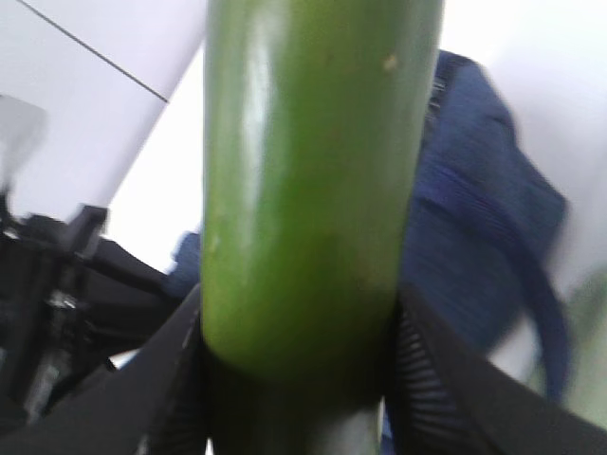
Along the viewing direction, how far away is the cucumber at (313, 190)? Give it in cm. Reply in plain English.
Approximately 8.1 cm.
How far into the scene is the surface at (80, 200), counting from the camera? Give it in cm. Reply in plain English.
Maybe 70.7 cm.
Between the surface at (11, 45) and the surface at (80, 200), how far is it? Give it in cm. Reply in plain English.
I get 23.1 cm.
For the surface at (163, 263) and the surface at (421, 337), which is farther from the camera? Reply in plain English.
The surface at (163, 263) is the more distant one.
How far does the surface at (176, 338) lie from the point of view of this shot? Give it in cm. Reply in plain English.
Looks like 8.8 cm.
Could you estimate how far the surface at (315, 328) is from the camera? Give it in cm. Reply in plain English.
Maybe 8.9 cm.
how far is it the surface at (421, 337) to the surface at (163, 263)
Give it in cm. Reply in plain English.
It comes to 55.5 cm.
